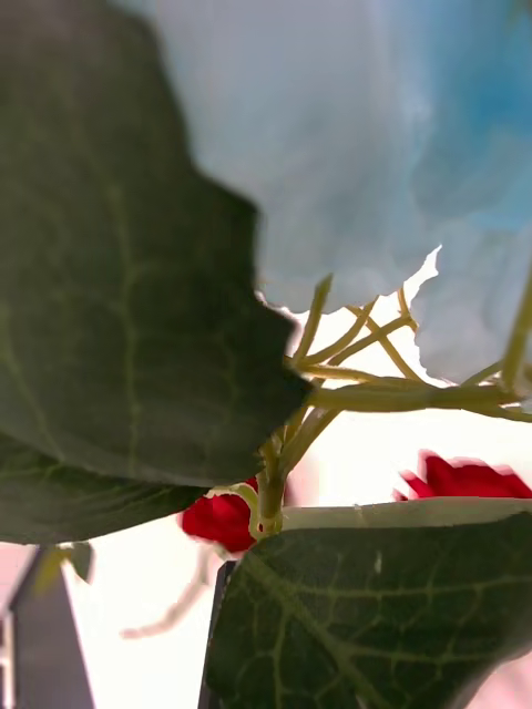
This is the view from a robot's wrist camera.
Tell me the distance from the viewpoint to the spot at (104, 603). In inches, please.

21.3

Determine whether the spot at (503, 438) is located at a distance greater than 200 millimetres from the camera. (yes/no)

yes

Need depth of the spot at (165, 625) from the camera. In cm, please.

43.9

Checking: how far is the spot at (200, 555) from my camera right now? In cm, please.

43.6

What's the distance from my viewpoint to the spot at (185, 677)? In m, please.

0.393

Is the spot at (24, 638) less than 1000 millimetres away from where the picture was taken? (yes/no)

no

